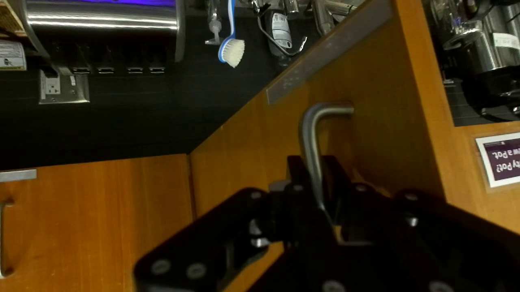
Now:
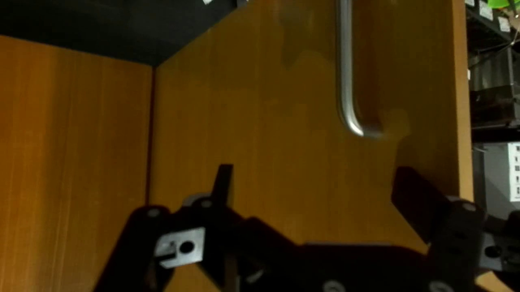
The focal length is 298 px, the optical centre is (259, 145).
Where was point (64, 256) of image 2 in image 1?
out of view
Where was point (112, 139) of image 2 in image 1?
[163, 234]
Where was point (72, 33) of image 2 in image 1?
[132, 125]
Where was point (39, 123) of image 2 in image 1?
[99, 236]
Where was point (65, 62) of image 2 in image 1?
[113, 174]
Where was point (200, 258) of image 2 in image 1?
on the gripper
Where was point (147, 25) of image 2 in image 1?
[192, 98]
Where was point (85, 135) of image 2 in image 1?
[140, 236]
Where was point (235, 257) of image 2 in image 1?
on the gripper
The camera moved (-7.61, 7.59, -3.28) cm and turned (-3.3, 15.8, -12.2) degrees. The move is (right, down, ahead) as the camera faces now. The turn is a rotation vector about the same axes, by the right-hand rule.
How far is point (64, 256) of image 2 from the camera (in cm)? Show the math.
Same point in image 1: out of view, so can't triangulate
Depth ≈ 40.0 cm
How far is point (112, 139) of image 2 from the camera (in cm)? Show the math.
Same point in image 1: (163, 234)
Lens distortion: small
Corrected for the turn = (163, 234) rotated by (3.3, -15.8, 12.2) degrees = (45, 193)
Shift in x = 45 − 112 = -67 px
Pixels from centre = 45 − 259 = -214 px
Depth = (focal length × move right − pixels from centre × move ahead) / shift = (298 × (-7.61) − (-214) × (-3.28)) / (-67) = (-2267.78 − 701.92) / (-67) = -2969.7 / (-67) = 44.3 cm
